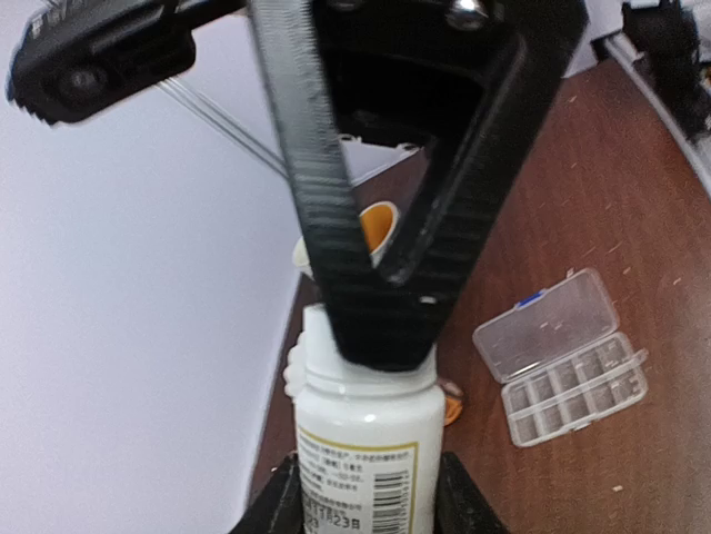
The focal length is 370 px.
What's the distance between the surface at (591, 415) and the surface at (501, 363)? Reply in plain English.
They're about 10.1 cm apart.
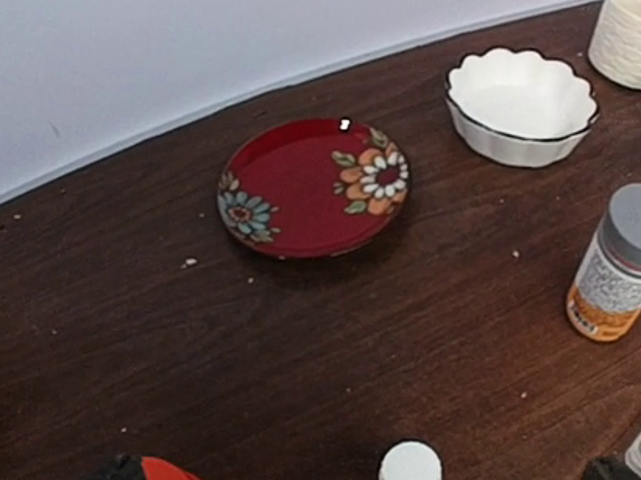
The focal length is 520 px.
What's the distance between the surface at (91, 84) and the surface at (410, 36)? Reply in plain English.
They're about 36.7 cm apart.
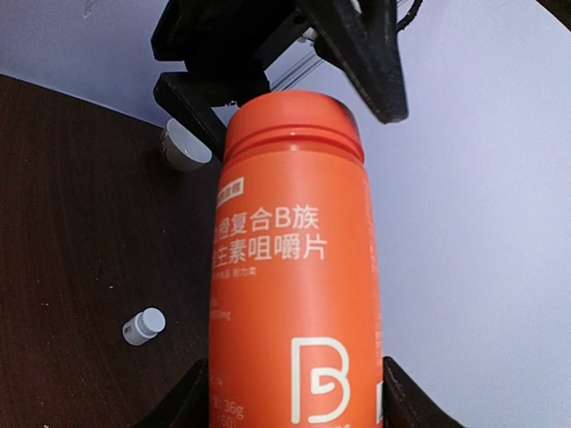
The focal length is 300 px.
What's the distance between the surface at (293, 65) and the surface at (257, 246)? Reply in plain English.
They're about 77.6 cm apart.
